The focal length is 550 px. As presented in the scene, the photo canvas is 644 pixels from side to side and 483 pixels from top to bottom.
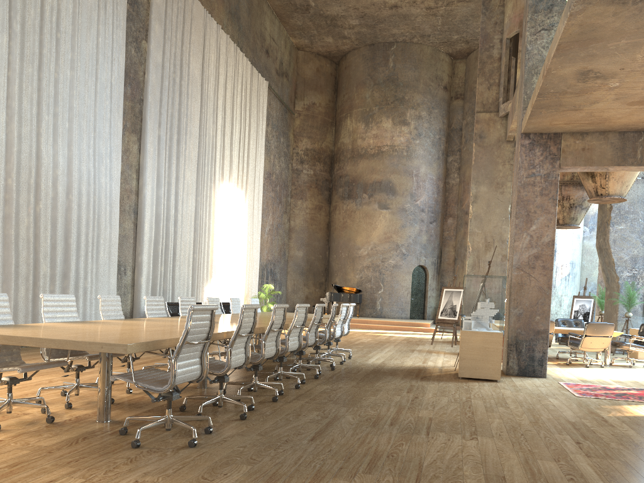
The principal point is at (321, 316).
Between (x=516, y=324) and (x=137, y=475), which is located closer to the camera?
(x=137, y=475)

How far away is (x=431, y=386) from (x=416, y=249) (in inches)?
636

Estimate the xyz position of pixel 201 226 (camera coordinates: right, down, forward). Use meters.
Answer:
(-3.32, -2.48, 15.23)

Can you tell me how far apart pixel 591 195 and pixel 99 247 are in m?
10.9

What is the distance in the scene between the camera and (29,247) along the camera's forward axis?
9.20m

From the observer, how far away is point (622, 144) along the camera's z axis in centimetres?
841

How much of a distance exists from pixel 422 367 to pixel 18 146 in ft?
24.7

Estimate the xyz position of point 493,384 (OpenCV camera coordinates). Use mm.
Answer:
(2415, 963, 7788)

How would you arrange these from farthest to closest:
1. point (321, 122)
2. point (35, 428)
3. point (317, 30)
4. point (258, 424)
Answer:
point (321, 122) → point (317, 30) → point (258, 424) → point (35, 428)

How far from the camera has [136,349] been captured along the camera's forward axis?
363cm

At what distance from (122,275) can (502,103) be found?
36.1 ft

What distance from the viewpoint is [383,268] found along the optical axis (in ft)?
74.6

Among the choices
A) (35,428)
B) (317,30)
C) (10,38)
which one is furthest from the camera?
(317,30)

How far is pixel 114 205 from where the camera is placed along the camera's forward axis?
11.4 meters

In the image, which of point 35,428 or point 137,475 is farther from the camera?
point 35,428

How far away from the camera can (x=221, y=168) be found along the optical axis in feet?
54.1

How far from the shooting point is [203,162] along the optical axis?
15155 mm

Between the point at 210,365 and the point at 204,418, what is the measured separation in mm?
799

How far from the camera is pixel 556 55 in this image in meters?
5.99

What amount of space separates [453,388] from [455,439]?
2800 millimetres

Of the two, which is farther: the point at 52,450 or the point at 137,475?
the point at 52,450

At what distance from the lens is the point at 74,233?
1030 centimetres

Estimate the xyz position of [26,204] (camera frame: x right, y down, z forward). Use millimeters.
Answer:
(-4881, -1854, 9136)
